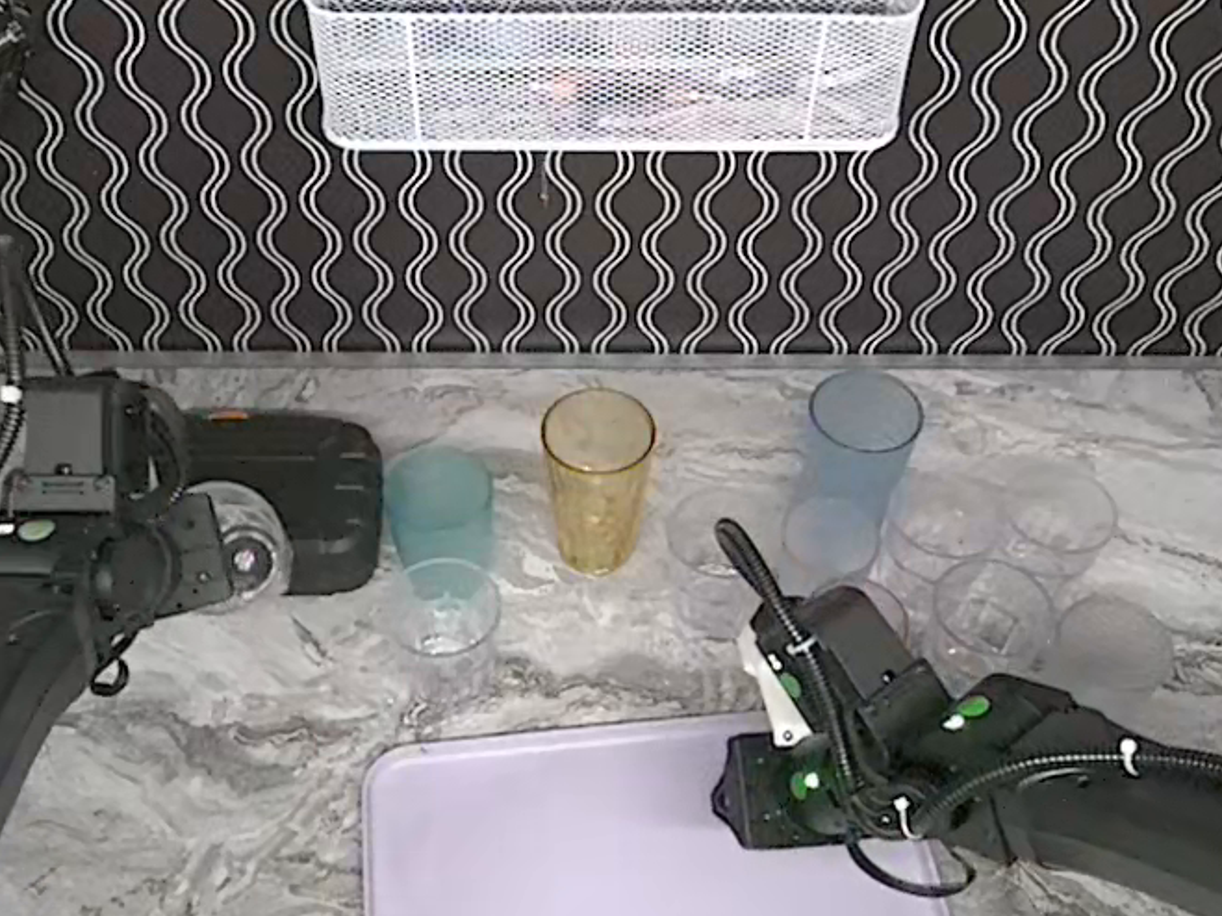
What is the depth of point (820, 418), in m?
1.01
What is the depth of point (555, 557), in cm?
109.4
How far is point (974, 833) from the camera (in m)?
0.63
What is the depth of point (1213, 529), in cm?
112.4
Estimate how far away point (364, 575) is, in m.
1.06
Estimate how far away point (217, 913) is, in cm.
91.4
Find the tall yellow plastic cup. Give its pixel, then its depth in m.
(599, 466), 0.975 m
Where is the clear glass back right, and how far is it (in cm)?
(1059, 512), 107.0 cm
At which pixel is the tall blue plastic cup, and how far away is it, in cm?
(863, 425), 99.4 cm
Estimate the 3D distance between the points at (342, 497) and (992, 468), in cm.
54.1
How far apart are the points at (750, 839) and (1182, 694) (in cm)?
43.0
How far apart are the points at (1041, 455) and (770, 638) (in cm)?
53.8
